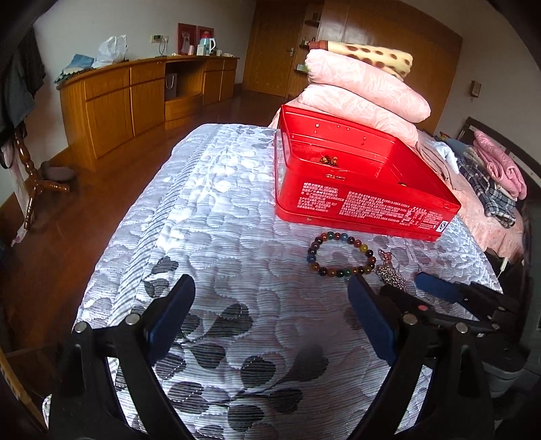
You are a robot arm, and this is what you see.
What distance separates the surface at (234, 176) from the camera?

Roughly 0.25 meters from the viewpoint.

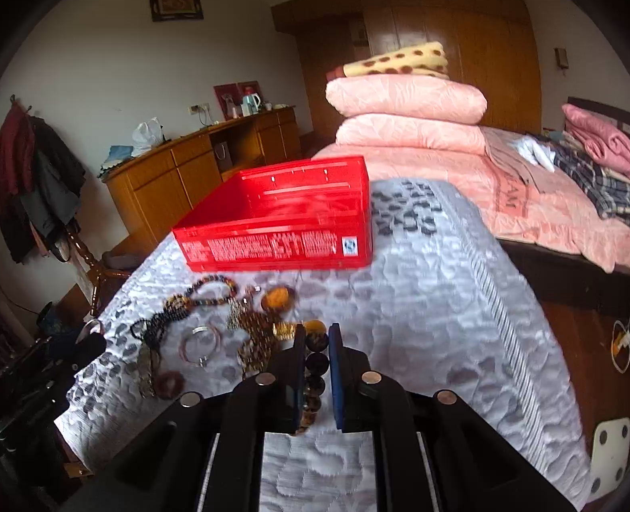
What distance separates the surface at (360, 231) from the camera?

Roughly 0.24 meters from the viewpoint.

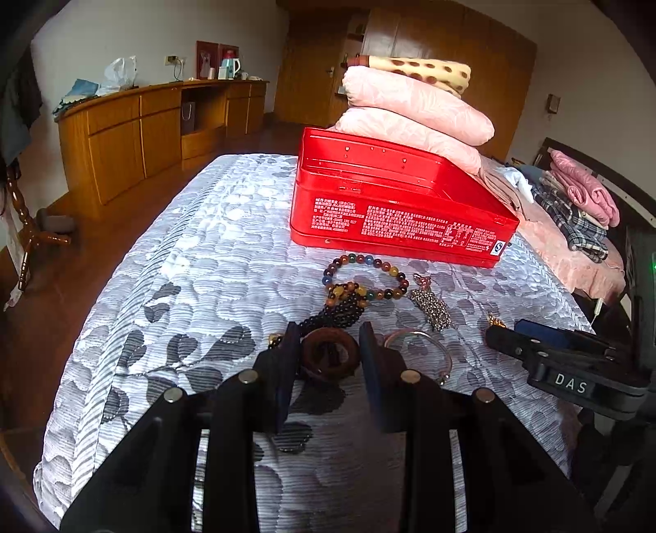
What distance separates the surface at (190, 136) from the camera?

Roughly 1.47 meters from the viewpoint.

